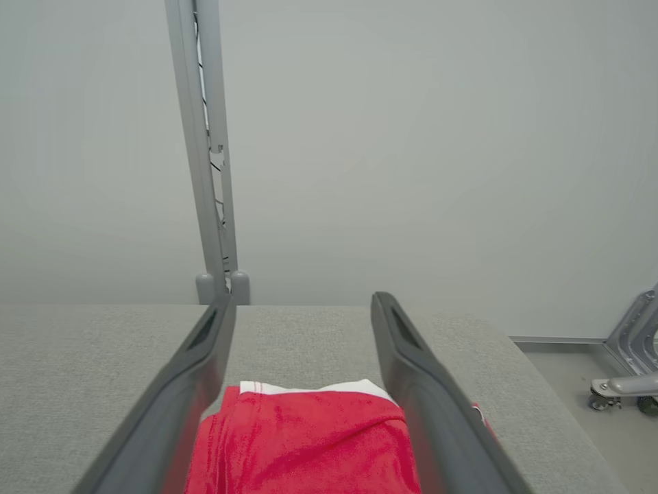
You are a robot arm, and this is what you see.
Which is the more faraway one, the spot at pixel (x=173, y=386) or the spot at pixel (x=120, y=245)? the spot at pixel (x=120, y=245)
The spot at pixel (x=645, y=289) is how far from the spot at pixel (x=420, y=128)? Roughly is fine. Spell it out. six hundred ninety-one millimetres
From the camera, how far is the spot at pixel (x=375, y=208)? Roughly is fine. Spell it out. six hundred seventy-four millimetres
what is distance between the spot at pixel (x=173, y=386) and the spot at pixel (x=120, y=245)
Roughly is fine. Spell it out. six hundred ninety-four millimetres
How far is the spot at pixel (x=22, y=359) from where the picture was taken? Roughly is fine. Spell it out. three hundred eleven millimetres
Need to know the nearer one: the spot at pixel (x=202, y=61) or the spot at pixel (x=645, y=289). the spot at pixel (x=202, y=61)
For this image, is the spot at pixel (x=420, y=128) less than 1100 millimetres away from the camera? yes
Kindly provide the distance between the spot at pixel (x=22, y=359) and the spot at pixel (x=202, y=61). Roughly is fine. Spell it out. four hundred sixty-seven millimetres
